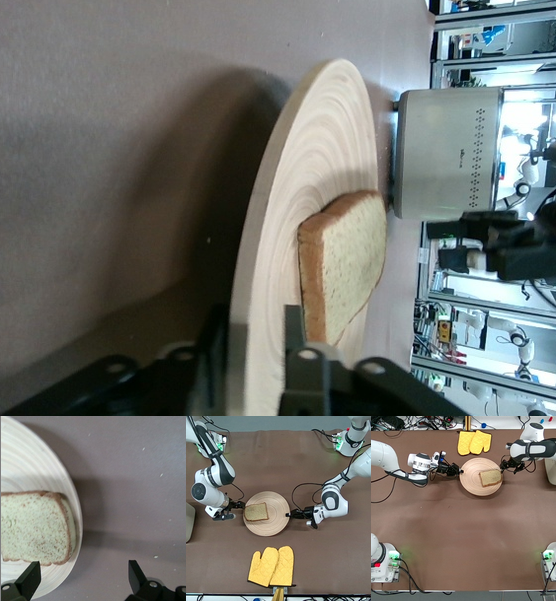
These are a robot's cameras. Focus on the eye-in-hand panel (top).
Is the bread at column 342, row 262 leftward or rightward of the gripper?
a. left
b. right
b
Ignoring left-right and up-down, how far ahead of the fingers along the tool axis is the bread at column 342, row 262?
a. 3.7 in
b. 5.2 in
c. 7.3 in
b
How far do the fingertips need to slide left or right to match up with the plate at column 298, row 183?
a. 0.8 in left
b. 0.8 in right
b
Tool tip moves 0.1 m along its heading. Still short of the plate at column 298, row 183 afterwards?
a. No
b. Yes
a
